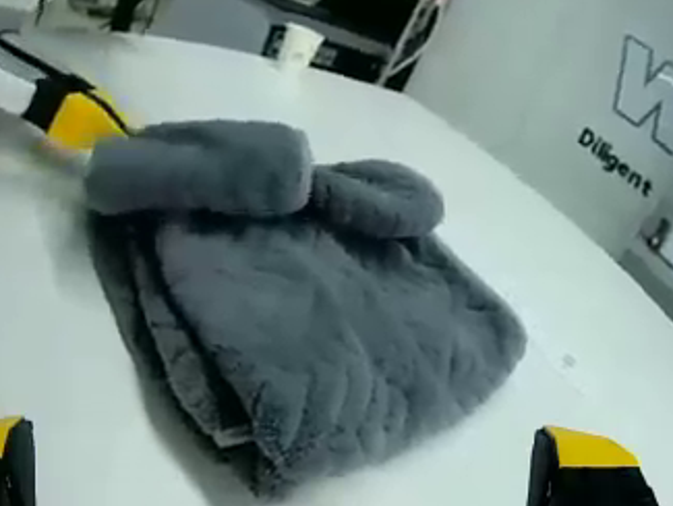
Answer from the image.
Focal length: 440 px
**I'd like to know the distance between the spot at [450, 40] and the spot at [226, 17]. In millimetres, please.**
Around 1365 mm, point to point.

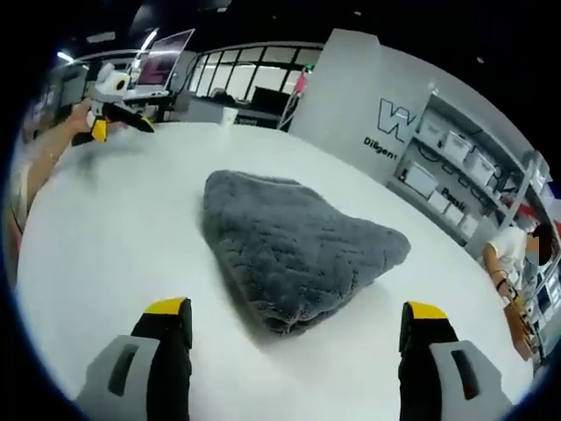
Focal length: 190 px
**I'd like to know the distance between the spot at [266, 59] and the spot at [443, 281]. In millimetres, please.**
Around 4696 mm, point to point.

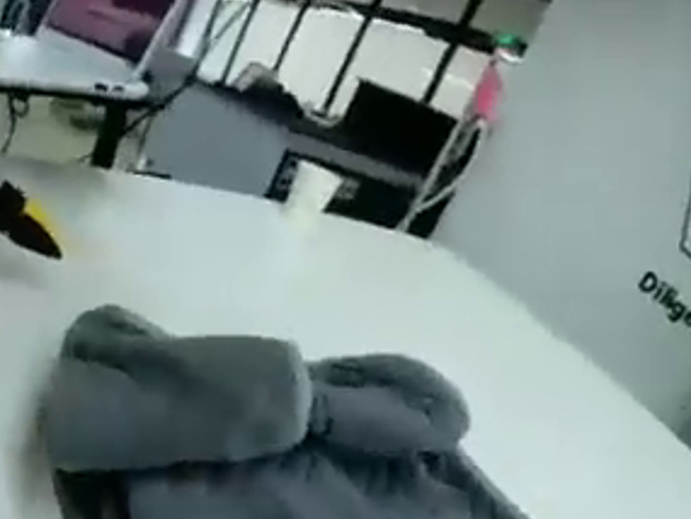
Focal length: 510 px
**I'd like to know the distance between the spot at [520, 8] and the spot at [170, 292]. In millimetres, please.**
Around 4353 mm, point to point.

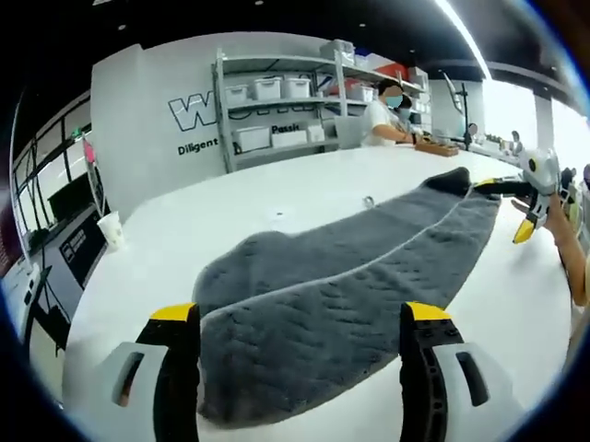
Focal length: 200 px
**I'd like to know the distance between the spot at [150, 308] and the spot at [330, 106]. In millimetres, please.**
Around 3280 mm, point to point.

